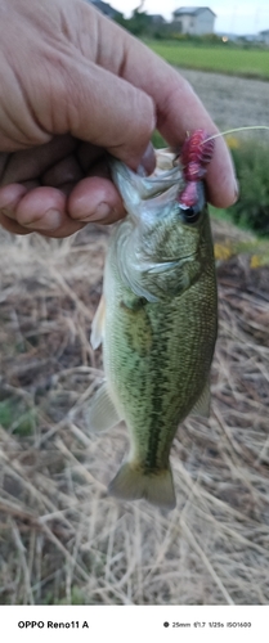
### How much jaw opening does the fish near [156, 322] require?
2.6in

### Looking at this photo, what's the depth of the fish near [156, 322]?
20.4in

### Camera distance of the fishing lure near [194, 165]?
18.4in

